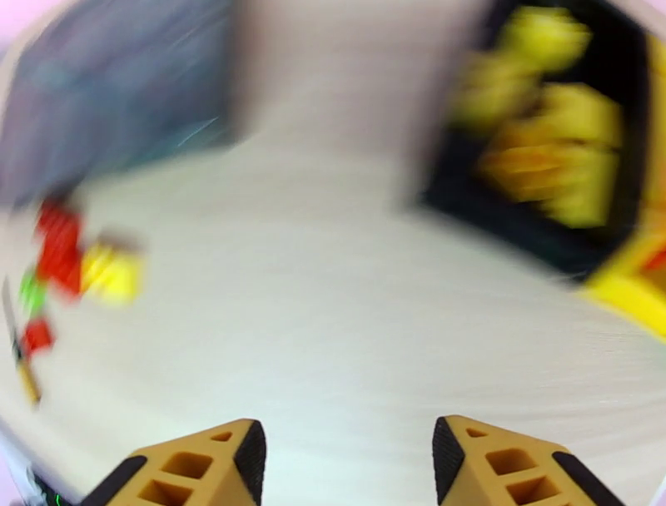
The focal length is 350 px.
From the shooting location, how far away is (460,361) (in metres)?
0.211

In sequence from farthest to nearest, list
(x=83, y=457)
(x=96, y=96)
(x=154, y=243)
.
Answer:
(x=83, y=457) → (x=154, y=243) → (x=96, y=96)

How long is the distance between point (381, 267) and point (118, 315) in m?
0.217

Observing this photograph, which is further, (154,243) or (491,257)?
(154,243)

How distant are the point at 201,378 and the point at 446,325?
179 millimetres

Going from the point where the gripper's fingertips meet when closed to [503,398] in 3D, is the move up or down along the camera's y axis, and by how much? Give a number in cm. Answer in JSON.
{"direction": "down", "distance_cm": 4.4}

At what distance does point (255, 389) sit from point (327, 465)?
0.079 m

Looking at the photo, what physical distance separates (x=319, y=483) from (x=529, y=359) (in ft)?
0.597

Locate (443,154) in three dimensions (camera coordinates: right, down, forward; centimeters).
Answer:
(4.6, -5.0, 15.2)

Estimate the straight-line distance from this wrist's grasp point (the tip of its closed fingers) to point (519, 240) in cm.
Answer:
13.2

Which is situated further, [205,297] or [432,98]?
[205,297]

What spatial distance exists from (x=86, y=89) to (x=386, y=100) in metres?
0.217

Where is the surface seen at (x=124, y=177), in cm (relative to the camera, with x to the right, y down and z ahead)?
(-17.6, -6.8, 23.4)

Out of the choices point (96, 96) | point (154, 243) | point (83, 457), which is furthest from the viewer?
point (83, 457)

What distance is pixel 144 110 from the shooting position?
165mm

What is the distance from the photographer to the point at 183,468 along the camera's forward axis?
0.067 m

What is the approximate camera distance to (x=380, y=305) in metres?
0.215

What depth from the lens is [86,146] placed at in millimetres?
174

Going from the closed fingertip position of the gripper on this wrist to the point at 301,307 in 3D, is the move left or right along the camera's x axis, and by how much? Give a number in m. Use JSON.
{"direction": "left", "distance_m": 0.028}

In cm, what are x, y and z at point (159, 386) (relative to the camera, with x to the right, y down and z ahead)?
(-15.0, 10.1, 24.3)

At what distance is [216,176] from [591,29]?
282mm

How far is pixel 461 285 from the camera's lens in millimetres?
208

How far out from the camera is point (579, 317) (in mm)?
198

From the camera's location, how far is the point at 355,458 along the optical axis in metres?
0.225

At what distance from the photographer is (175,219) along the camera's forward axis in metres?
0.229

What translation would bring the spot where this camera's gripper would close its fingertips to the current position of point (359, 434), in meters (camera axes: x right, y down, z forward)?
(0.009, 0.071, 0.134)

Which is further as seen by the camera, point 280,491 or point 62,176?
point 280,491
